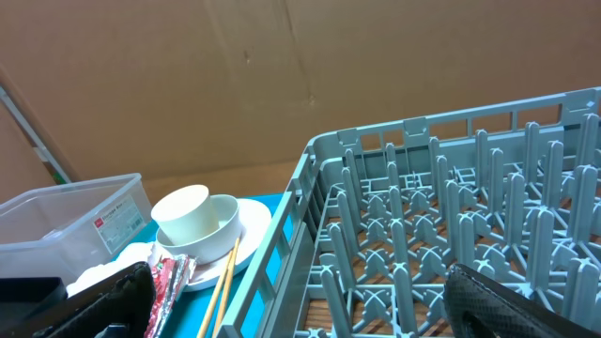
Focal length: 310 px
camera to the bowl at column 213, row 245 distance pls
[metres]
0.386 metres
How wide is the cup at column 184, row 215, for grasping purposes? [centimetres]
6.6 centimetres
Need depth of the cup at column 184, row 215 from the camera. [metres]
0.363 metres
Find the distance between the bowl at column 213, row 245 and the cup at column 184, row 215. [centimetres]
5.5 centimetres
